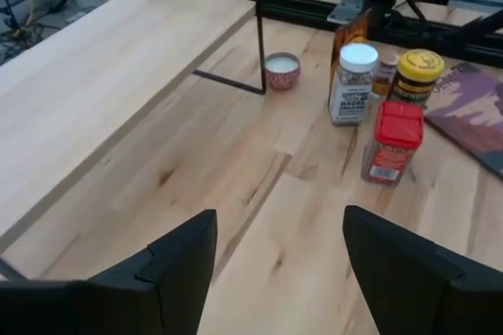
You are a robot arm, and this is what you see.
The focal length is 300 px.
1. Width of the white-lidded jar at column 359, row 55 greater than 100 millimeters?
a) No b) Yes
a
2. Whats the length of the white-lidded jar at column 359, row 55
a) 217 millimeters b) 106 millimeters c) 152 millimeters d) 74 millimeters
b
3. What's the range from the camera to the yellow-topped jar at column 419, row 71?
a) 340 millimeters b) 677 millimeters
a
